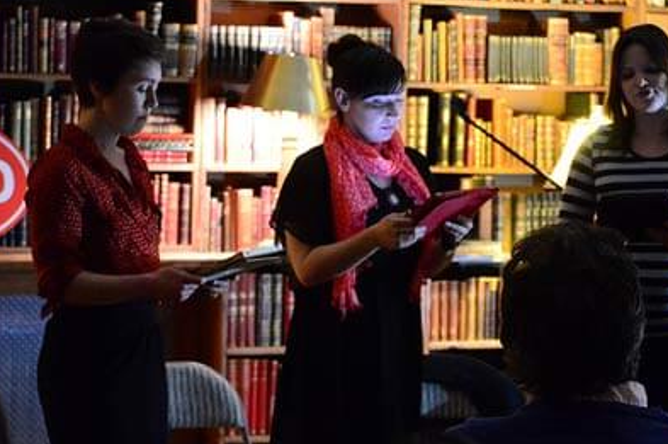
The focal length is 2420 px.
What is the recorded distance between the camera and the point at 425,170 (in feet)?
17.1

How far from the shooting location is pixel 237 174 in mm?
8900

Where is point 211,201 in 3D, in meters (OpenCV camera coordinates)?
(-0.43, -0.07, 8.55)

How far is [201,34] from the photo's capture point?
27.7 feet

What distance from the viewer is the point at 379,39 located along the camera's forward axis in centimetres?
867

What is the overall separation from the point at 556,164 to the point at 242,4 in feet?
4.25

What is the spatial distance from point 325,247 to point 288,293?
374 centimetres

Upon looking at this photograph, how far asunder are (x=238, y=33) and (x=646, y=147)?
3.48 metres

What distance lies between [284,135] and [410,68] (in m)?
0.53

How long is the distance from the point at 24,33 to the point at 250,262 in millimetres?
3834

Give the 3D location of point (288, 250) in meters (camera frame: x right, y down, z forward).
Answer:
(-0.09, 0.06, 4.97)

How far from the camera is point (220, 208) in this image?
337 inches

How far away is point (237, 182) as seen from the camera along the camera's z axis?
8911 mm

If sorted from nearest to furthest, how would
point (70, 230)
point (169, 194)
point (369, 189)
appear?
point (70, 230) → point (369, 189) → point (169, 194)

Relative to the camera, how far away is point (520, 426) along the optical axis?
266 cm

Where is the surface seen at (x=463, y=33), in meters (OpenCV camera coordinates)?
(0.47, -0.69, 8.84)

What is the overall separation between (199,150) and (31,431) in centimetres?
187

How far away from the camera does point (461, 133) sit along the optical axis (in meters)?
8.84

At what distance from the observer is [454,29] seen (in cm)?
883

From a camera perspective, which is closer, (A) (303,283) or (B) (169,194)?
(A) (303,283)

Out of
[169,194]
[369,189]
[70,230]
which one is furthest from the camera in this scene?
[169,194]

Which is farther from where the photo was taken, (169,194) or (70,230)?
(169,194)

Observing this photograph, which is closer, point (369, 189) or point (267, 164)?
point (369, 189)
